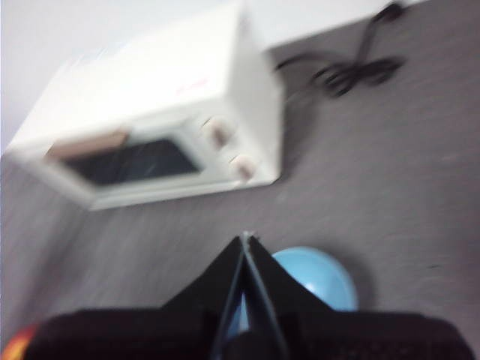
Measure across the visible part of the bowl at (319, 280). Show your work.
Real size ≈ 10.0 cm
Edge pixels: (287, 248), (357, 302)
Size in pixels = sqrt((357 - 287)^2 + (302 - 248)^2) = 88 px
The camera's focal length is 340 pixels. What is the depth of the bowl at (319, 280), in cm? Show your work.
Distance = focal length * real size / size in pixels = 340 * 10.0 / 88 = 38.6 cm
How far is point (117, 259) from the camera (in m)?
0.557
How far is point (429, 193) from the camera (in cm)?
42.8
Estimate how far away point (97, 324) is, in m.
0.054
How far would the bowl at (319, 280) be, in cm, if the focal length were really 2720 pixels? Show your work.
Distance = focal length * real size / size in pixels = 2720 * 10.0 / 88 = 309.1 cm
